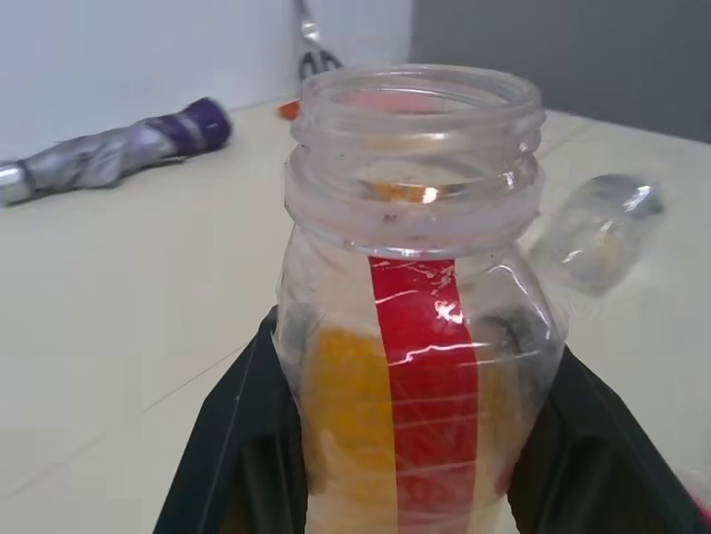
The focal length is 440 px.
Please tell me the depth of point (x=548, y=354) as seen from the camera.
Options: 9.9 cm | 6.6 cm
6.6 cm
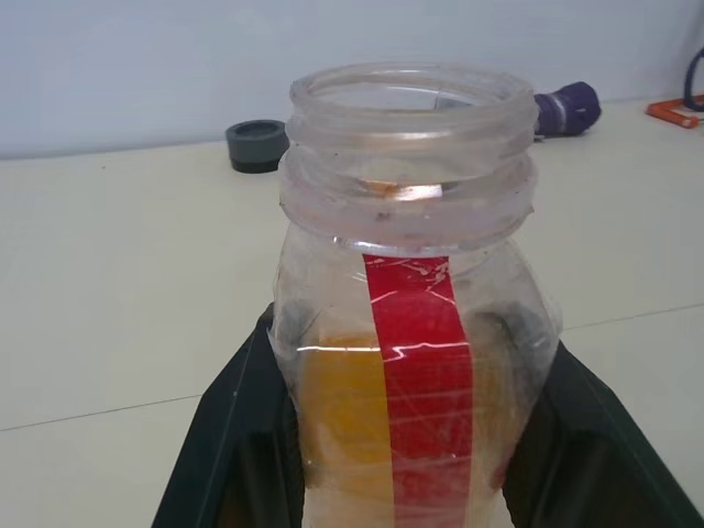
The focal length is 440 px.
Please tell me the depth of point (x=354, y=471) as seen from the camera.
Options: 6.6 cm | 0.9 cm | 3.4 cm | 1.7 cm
6.6 cm
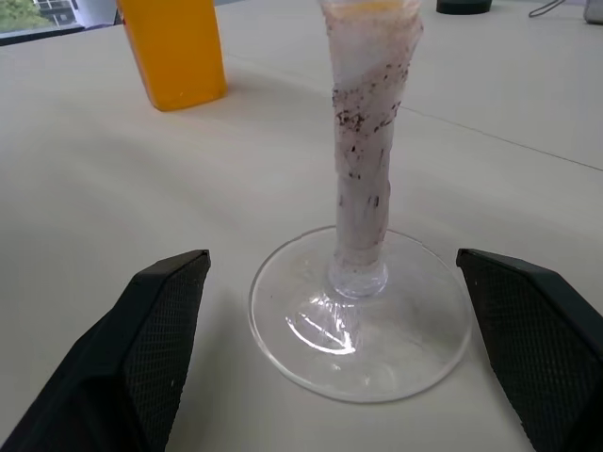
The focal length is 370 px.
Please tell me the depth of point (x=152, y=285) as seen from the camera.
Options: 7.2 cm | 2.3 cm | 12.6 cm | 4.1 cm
7.2 cm
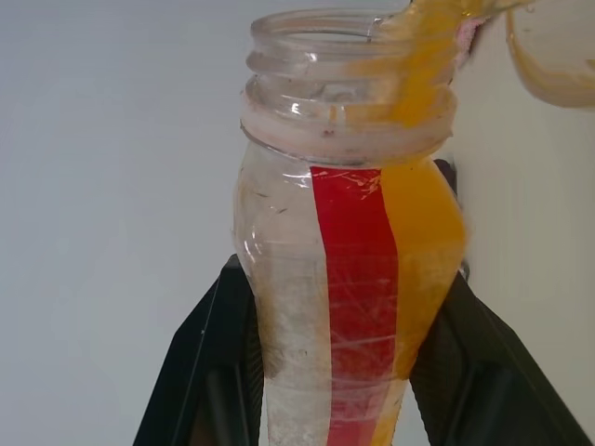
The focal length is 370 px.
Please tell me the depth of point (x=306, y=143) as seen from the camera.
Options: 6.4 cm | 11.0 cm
6.4 cm
